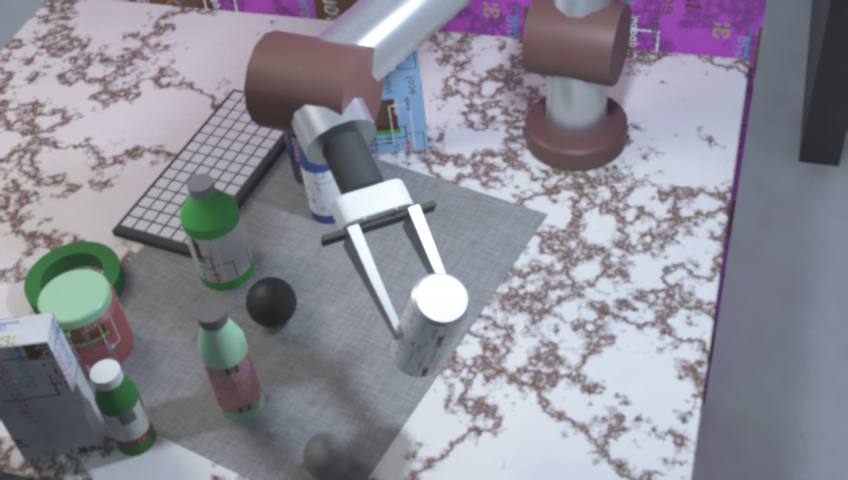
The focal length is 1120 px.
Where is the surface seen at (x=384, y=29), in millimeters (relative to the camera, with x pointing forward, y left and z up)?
(1143, 40, 214)

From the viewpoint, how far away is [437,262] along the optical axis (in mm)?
1074

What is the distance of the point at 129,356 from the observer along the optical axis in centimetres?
128.7

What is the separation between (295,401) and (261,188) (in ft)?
1.16

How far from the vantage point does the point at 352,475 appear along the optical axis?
114.9cm

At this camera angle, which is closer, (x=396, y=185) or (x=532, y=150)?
(x=396, y=185)

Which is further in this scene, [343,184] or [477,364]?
[477,364]

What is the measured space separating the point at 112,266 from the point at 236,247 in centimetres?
16.6

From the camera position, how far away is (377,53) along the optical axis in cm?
114.1

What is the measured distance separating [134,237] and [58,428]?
1.028 feet

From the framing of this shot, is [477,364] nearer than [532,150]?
Yes

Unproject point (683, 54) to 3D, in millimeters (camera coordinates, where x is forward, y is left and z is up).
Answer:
(1592, -367, 262)

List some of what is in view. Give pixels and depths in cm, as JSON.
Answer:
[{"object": "bottle", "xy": [228, 363], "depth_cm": 113.9}, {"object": "keyboard", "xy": [211, 153], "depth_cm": 150.1}]

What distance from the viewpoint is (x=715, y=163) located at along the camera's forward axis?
1429 mm

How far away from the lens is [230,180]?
1459 millimetres

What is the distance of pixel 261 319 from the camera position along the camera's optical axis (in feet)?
4.15

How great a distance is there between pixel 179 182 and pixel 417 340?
0.57 meters

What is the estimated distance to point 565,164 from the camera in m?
1.43
